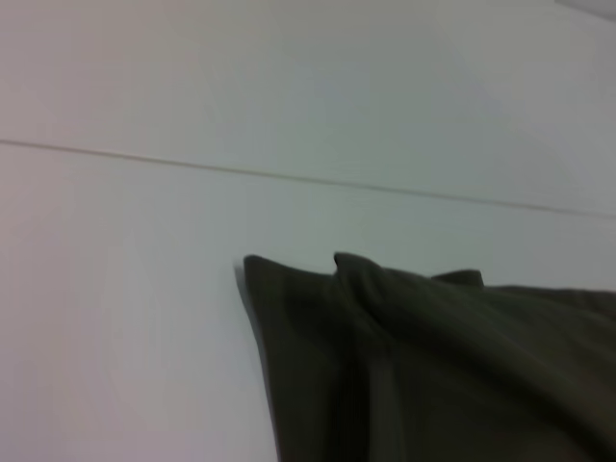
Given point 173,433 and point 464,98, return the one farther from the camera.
point 464,98
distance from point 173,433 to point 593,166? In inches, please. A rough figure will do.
18
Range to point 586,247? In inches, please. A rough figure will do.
17
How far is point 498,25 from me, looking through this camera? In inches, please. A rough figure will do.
31
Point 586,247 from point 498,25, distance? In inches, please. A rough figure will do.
18
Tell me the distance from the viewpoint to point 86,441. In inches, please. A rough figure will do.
8
